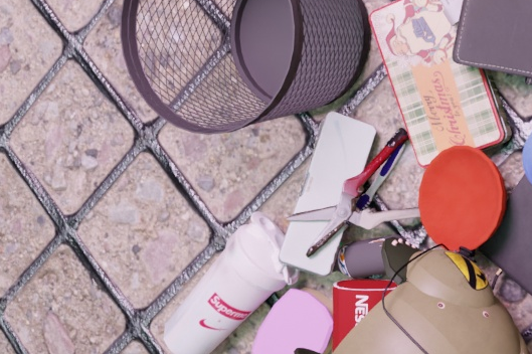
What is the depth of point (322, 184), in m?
1.10
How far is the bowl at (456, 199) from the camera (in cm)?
105.6
